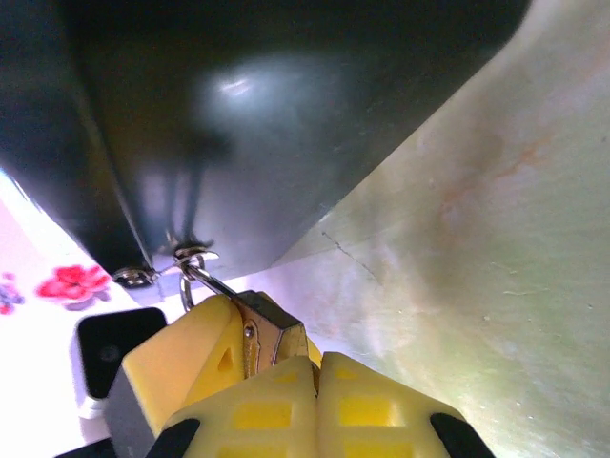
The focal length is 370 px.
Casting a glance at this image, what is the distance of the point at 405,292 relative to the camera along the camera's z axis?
0.117 metres

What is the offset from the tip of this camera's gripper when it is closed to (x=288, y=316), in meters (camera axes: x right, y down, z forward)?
(-0.007, -0.012, 0.012)

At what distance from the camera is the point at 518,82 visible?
0.068 metres

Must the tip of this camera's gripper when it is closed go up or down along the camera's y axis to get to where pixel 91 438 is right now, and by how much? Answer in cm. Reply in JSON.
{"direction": "down", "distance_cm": 5.6}

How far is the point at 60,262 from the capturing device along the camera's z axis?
0.662 meters

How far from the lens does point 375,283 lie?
0.133 meters

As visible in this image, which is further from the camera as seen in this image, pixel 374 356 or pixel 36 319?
pixel 36 319

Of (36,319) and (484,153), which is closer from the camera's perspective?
(484,153)

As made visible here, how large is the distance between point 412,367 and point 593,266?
73 millimetres

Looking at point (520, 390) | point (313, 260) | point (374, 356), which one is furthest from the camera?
point (313, 260)

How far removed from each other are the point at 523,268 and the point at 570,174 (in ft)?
0.071

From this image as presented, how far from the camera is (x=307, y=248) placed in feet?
0.609

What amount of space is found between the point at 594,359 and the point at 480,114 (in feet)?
0.168

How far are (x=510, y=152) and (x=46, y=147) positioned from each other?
8.1 centimetres

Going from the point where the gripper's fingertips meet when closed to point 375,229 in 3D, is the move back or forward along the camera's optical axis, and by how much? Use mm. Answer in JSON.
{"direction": "forward", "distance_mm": 32}

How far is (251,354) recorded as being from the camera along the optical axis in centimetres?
10.5

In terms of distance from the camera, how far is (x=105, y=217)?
86 millimetres

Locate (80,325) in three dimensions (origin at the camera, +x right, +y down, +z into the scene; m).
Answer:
(-0.105, 0.044, 0.170)

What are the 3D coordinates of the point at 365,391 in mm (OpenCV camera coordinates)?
(11, 32, 72)

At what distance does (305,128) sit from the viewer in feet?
0.244

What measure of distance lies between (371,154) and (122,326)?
0.490 feet

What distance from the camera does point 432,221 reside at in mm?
98

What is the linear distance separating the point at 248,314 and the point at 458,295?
0.189ft

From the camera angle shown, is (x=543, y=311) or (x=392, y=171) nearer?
(x=543, y=311)

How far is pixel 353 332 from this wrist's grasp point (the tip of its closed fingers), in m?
0.069

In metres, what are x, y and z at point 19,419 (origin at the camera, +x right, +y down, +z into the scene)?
(-0.466, 0.306, 0.595)

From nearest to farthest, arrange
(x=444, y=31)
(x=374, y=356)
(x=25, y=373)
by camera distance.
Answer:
1. (x=444, y=31)
2. (x=374, y=356)
3. (x=25, y=373)
